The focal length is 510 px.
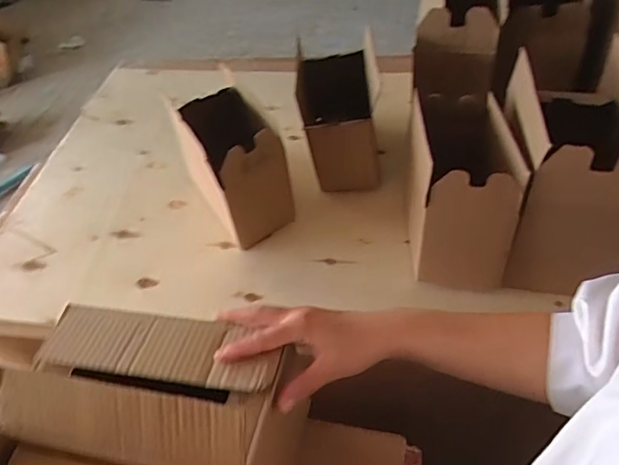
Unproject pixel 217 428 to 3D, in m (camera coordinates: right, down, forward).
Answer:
(-0.069, 0.146, 0.385)

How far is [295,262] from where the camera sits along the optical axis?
759mm

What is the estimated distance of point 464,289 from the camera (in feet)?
2.24

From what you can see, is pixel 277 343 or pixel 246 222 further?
pixel 246 222

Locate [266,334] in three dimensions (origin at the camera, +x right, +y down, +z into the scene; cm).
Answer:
(-3.8, 8.9, 44.9)

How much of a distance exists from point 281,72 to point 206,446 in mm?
932

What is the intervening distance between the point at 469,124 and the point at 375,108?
0.883 ft

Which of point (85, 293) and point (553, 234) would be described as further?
point (85, 293)

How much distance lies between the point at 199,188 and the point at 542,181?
1.691 ft

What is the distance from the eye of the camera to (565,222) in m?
0.58

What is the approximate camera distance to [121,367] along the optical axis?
17.84 inches

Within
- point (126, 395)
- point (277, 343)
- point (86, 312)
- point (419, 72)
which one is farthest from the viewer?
point (419, 72)

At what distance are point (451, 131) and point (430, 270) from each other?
0.20 m

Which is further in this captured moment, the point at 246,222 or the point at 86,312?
the point at 246,222

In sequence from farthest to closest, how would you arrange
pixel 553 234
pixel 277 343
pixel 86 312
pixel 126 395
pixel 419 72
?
pixel 419 72, pixel 553 234, pixel 86 312, pixel 277 343, pixel 126 395

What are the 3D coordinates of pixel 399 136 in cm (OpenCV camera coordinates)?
(16.0, -17.0, 91.6)

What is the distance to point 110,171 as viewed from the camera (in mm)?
933

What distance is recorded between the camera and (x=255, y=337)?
1.478 feet

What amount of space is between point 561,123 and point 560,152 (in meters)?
0.16

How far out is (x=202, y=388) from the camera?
43.5 cm

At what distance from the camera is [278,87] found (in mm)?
1227

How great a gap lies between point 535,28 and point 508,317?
0.53 meters

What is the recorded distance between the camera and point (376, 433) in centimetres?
55.5
